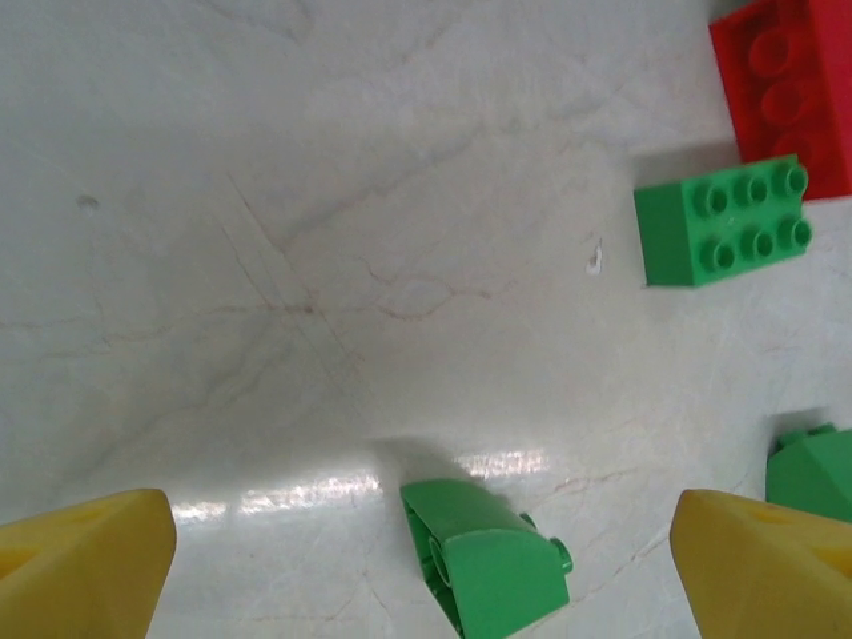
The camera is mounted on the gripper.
Query: Suppose an object were set at the exact midpoint of the green sloped brick at (487, 567) and the green studded brick at (724, 220). Would it show up left of the green sloped brick at (487, 567) in the image?
Result: no
Query: Suppose I flip the picture like a mirror. Where does the green sloped brick at (487, 567) land relative to the green studded brick at (724, 220): left or right?
Result: right
Query: If paint floods the photo upward from the bottom, does the green sloped brick at (487, 567) stay clear of it longer than the green studded brick at (724, 220)?
Result: no
